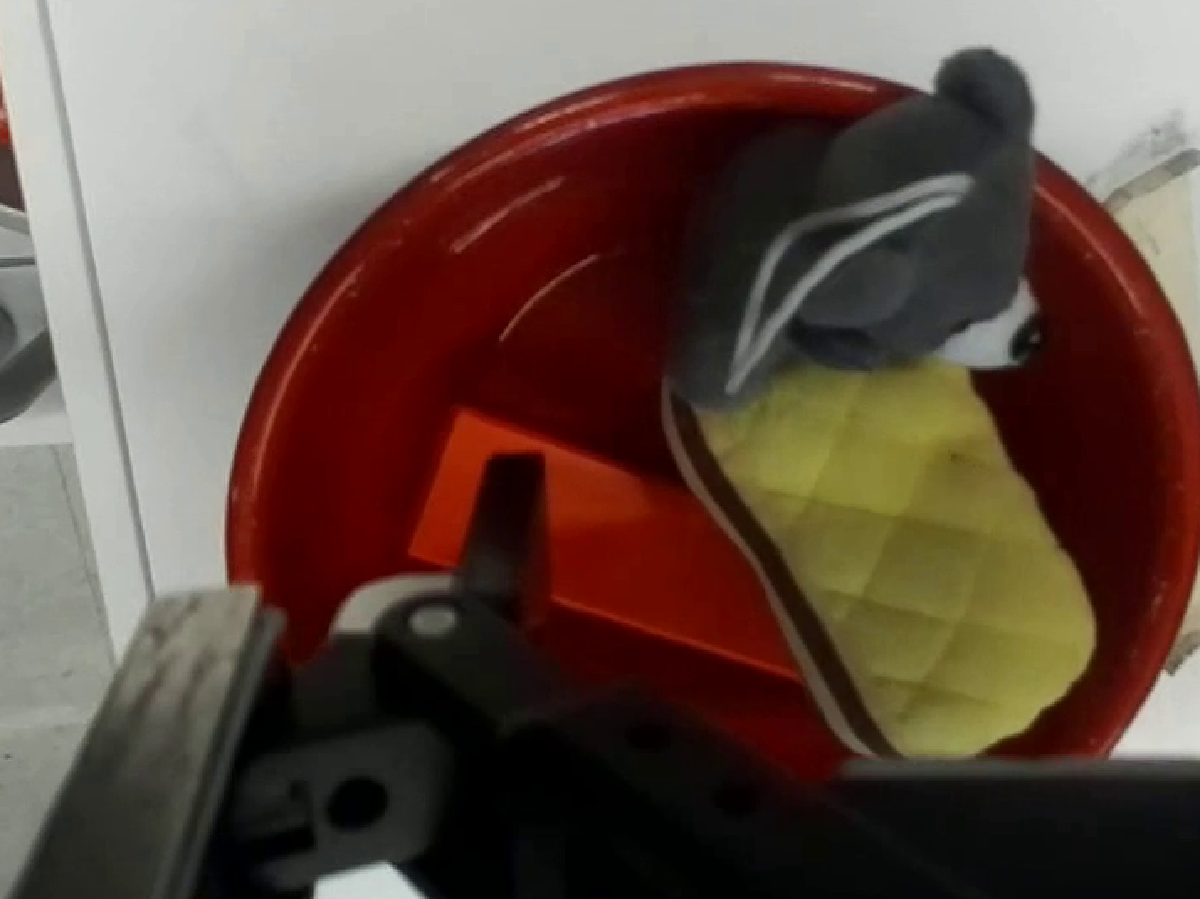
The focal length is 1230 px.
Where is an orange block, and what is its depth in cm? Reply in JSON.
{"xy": [647, 572], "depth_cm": 23.5}
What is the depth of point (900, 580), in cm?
19.7
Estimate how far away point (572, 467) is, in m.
0.231
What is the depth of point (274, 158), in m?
0.227
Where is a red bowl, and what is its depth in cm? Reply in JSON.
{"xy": [552, 207], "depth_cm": 21.8}
